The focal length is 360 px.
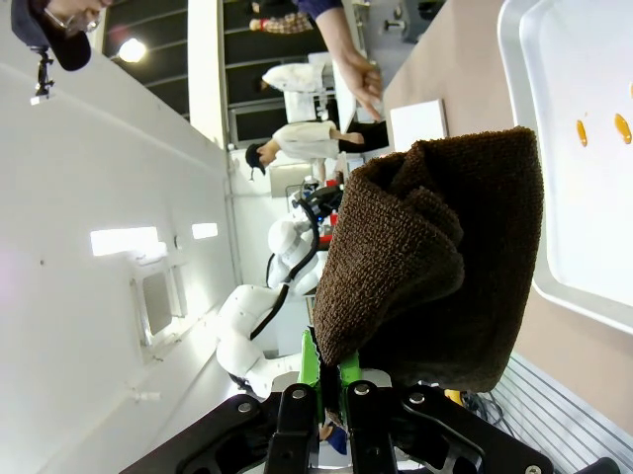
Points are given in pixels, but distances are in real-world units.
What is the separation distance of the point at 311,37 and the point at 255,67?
1.16 metres

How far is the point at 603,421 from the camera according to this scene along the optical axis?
391 millimetres

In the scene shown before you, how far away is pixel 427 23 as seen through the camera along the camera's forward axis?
1.90 m

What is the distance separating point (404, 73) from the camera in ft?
2.79

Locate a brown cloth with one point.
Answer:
[435,257]

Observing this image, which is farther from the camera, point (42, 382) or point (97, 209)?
point (97, 209)

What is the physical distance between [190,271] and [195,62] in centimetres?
405.9

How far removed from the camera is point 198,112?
590.0 centimetres

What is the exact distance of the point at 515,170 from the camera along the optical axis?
0.380 feet

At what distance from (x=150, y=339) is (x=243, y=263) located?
356.8 centimetres

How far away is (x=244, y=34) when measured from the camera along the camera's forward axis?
5.79 metres

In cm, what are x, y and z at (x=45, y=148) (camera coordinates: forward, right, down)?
(167.7, -162.8, -57.4)

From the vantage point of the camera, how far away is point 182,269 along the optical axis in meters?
3.76

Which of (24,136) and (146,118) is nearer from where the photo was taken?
(24,136)

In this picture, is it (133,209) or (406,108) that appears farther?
(133,209)

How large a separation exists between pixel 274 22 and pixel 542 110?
17.842 feet

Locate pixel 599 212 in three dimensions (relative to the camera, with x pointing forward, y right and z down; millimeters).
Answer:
(280, 281, -31)

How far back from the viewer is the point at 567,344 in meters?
0.35
